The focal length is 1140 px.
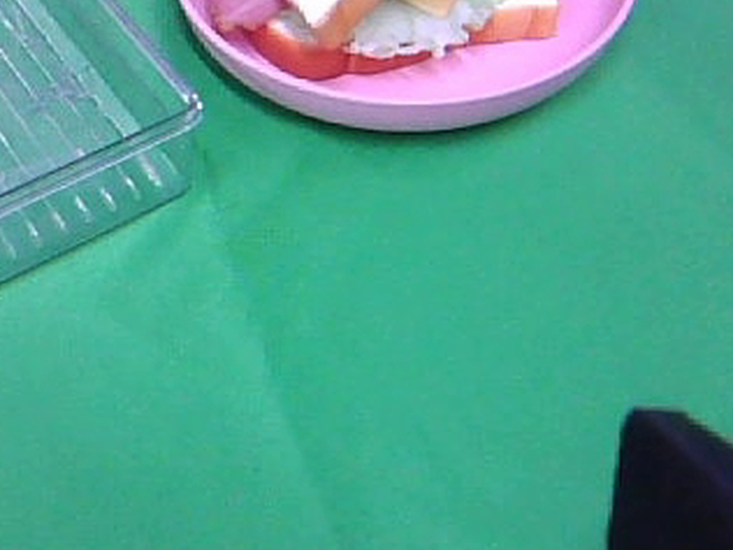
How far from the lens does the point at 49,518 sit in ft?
1.232

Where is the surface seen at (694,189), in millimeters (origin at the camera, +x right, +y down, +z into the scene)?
(132, -35, 479)

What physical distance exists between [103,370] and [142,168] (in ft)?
0.260

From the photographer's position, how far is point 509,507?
0.391 m

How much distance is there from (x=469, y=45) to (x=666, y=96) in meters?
0.087

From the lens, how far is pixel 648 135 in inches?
19.50

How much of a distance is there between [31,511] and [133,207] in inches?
4.95

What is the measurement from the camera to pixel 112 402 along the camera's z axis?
1.320ft

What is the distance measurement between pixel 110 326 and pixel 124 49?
0.120 metres

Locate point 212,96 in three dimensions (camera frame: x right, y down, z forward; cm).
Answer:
(-6.8, -7.8, 49.5)

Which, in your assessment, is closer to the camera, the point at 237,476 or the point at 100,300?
the point at 237,476

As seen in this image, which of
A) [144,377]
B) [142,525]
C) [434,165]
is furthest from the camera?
[434,165]

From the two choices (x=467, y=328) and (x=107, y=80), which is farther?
(x=107, y=80)

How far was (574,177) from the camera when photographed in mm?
478

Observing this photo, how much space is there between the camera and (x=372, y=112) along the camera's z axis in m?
0.462

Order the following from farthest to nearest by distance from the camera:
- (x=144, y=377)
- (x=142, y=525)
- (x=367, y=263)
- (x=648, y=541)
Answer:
(x=367, y=263) > (x=144, y=377) > (x=142, y=525) > (x=648, y=541)

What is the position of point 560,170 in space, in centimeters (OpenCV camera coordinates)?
(7.9, -4.3, 48.1)

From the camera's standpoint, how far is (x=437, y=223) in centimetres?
46.0

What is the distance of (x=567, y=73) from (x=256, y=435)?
0.652 feet

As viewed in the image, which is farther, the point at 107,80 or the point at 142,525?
the point at 107,80

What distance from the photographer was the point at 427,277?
444 mm

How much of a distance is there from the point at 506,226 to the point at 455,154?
4.2cm

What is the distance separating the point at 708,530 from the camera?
0.104 m
